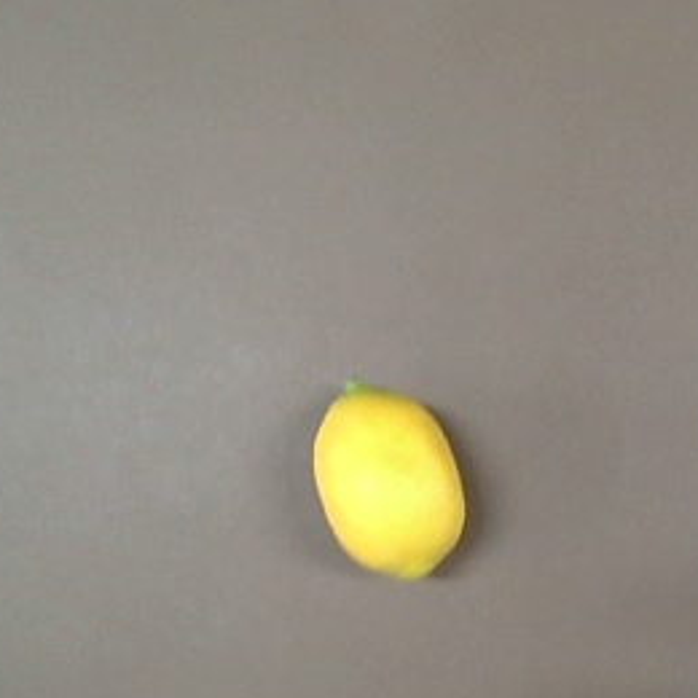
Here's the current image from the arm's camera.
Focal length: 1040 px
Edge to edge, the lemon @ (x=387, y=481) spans 0.060m.
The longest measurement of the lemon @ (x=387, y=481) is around 0.089m.
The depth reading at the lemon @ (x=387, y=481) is 0.433m.
